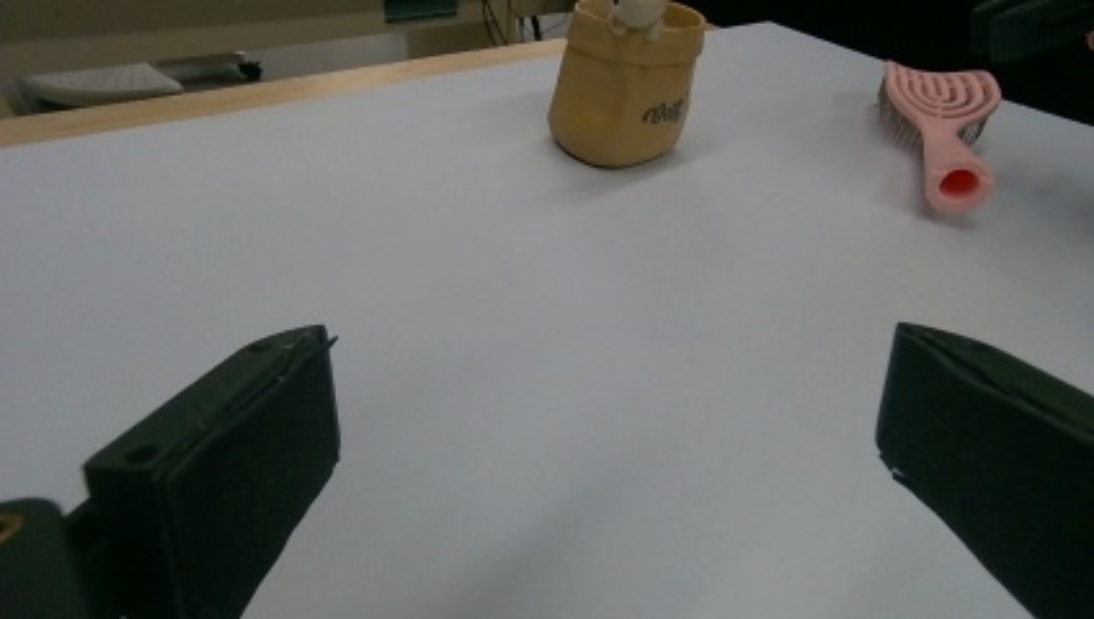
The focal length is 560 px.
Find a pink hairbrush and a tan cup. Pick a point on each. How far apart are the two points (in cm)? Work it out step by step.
Pink hairbrush: at (940, 107), depth ≈ 38.3 cm
Tan cup: at (617, 114), depth ≈ 30.8 cm
Gap across the image ≈ 23.4 cm
Depth gap = 38.3 - 30.8 = 7.5 cm
Distance = sqrt(gap across the image^2 + depth gap^2) = sqrt(23.4^2 + 7.5^2) = 24.6 cm
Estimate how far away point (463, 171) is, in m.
0.315
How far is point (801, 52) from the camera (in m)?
0.565
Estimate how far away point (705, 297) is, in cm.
25.0
